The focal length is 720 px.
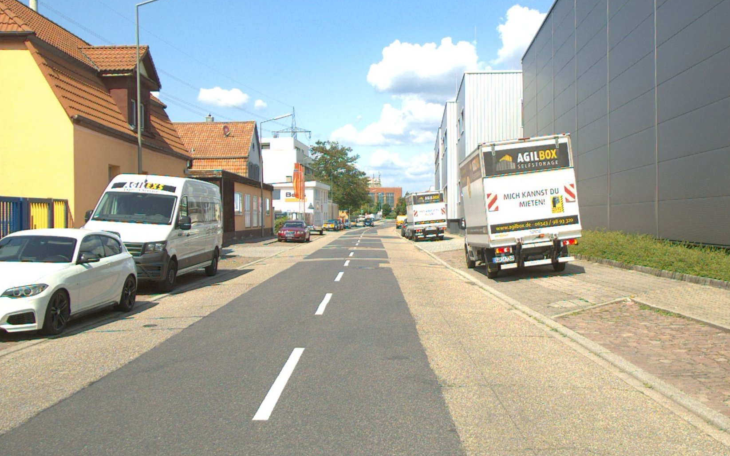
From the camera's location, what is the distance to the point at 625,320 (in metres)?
10.5

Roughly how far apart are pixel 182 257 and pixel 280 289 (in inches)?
110

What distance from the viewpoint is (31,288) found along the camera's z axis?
9654mm

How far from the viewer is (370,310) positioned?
12.0 meters

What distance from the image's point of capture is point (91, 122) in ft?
67.4

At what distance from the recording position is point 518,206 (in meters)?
17.2

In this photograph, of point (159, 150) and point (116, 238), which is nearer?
point (116, 238)

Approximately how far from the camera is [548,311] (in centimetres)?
1195

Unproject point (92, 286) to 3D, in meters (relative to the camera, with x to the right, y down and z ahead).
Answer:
(-4.20, 0.86, 11.21)

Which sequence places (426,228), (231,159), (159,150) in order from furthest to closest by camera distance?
(231,159)
(426,228)
(159,150)

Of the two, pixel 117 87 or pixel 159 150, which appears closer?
pixel 117 87

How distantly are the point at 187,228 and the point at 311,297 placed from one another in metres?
4.46

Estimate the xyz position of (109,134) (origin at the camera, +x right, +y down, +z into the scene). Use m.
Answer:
(-7.83, -2.74, 22.22)

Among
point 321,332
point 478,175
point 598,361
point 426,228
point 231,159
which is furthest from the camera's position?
point 231,159

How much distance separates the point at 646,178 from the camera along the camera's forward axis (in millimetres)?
20272

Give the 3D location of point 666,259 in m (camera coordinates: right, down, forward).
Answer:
(6.99, 0.69, 16.41)

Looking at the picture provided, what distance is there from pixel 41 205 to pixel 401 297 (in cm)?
1008

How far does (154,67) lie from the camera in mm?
26805

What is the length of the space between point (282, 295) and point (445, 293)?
3437 mm

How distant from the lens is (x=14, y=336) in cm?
1008

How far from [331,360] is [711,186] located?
11.8 metres

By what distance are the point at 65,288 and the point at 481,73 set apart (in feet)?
141

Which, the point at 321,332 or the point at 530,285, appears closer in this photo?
the point at 321,332
